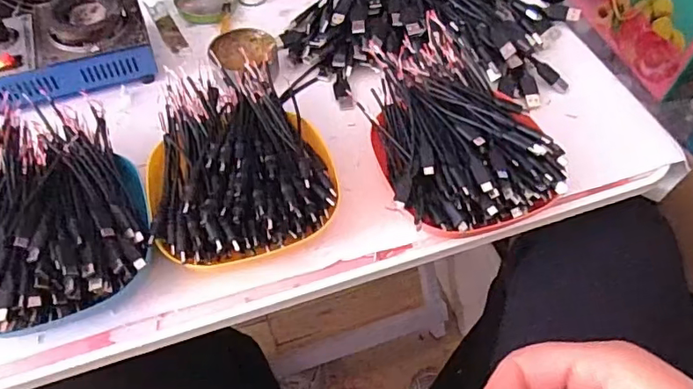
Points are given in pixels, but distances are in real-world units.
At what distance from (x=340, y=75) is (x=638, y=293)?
1.471 feet

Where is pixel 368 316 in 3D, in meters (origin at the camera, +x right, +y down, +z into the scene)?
(0.037, 0.203, 0.896)

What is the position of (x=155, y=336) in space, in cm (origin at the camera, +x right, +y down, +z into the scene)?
(-13.1, 9.8, 36.9)

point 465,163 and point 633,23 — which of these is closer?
point 465,163

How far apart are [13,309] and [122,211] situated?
93 mm

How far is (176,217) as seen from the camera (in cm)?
37.6

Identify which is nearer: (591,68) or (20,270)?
(20,270)

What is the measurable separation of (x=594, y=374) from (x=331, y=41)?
0.383m

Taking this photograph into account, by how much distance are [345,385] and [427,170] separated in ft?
1.813

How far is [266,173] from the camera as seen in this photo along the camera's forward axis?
1.264 feet

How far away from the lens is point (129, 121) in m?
0.490

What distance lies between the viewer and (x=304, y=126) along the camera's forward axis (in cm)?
43.6

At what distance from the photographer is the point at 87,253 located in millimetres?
342

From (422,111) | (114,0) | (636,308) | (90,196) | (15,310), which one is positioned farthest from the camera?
(636,308)

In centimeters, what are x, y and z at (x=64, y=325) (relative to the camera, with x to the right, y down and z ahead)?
(-19.1, 8.9, 36.5)

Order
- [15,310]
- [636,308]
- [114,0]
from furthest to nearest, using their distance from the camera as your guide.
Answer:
1. [636,308]
2. [114,0]
3. [15,310]

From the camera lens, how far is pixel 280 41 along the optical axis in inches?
21.39

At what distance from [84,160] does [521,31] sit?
40.4 centimetres

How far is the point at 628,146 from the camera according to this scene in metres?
0.467

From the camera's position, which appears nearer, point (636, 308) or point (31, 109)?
point (31, 109)

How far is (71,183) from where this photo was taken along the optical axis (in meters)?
0.384

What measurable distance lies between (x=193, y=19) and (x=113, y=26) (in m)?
0.101

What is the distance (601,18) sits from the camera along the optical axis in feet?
3.257
